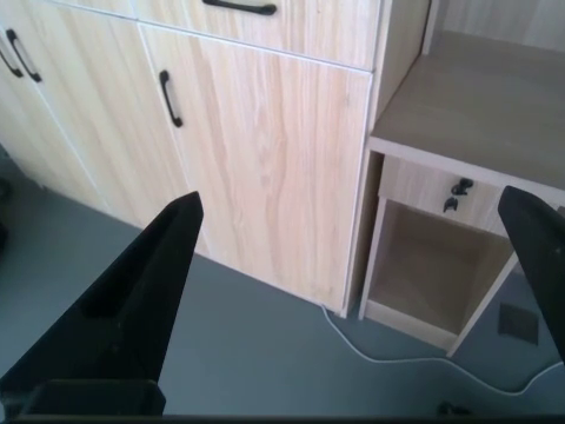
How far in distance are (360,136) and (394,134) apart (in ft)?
0.183

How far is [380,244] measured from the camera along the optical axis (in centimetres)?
86.5

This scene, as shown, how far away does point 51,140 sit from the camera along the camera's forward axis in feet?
3.689

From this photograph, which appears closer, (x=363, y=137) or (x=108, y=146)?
(x=363, y=137)

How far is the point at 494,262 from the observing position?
2.630 feet

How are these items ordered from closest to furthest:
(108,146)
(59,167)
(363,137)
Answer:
(363,137) < (108,146) < (59,167)

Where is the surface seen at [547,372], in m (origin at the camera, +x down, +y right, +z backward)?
(0.422, 0.697, -0.952)

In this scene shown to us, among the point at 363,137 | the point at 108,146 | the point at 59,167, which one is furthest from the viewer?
the point at 59,167

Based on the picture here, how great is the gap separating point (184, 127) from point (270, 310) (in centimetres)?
57.9

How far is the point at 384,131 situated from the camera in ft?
2.075

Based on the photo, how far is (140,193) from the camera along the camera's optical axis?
43.02 inches

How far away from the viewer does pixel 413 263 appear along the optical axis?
1.065m

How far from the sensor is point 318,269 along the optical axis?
37.13 inches

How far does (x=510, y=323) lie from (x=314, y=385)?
57.6 centimetres

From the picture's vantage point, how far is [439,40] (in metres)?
0.813

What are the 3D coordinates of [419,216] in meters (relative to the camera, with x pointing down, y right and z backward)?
(0.014, 0.420, -1.155)

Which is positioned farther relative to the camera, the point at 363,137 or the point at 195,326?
the point at 195,326

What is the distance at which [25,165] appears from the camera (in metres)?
1.324

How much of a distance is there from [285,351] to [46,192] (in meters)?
1.045

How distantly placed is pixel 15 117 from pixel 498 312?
145.8cm

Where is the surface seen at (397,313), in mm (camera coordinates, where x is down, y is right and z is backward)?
(271, 305, -1001)

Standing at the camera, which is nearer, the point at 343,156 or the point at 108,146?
the point at 343,156

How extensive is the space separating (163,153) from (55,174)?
56.3 centimetres
